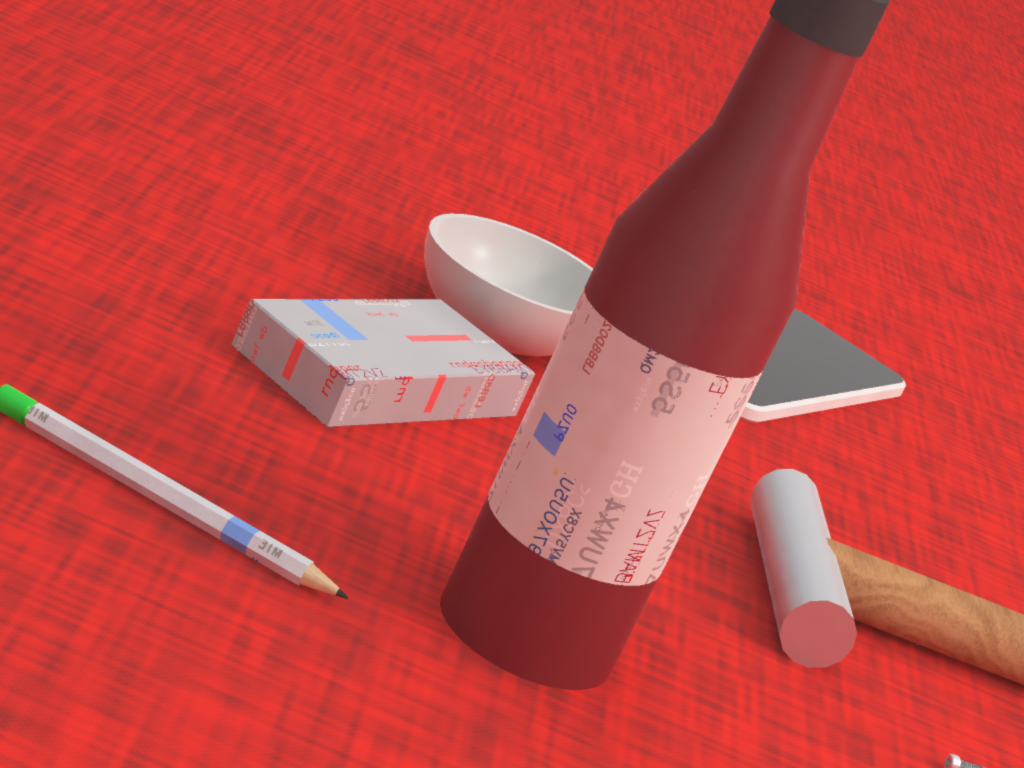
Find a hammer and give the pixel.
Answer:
[870,588]

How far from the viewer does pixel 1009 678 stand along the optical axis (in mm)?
872

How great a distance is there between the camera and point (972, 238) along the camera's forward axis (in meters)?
1.502

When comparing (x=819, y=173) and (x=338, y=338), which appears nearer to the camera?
(x=338, y=338)

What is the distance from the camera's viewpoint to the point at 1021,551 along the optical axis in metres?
1.013

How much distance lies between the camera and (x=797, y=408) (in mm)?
1044

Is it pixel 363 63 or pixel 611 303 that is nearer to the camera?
pixel 611 303

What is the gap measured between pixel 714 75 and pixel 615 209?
42.3 cm

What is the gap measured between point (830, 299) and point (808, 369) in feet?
0.521

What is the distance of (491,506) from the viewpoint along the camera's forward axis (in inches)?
28.59

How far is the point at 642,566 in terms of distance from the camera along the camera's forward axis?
0.716m

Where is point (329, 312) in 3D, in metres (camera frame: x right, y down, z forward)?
(-0.068, -0.027, 0.872)

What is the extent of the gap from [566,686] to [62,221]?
30.1 centimetres

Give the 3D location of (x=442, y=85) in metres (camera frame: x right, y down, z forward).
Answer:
(-0.039, -0.167, 1.305)

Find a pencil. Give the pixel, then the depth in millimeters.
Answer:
(164, 491), 724 millimeters

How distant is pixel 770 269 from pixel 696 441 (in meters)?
0.057

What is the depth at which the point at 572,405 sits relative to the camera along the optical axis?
2.294ft

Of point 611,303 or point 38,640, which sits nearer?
point 38,640

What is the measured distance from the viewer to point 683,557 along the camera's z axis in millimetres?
858
